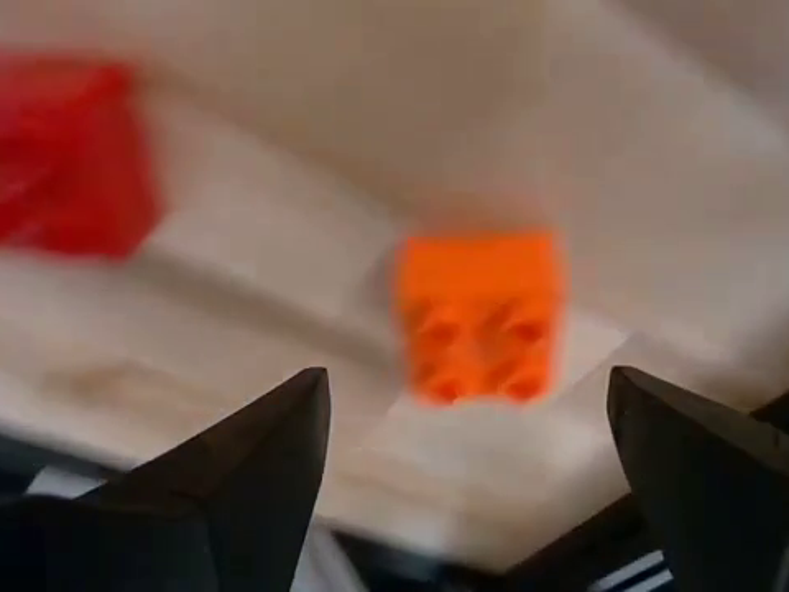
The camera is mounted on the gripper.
[request] If you removed whichever of the red block at (28, 152) or the small orange block at (479, 313) is further left in the image, which would remain?
a: the red block
b: the small orange block
[reply] b
[request] Taking x to grow rightward, would the offset dx = x_centre - x_object for the red block at (28, 152) be negative or positive?
a: positive
b: negative
[reply] a
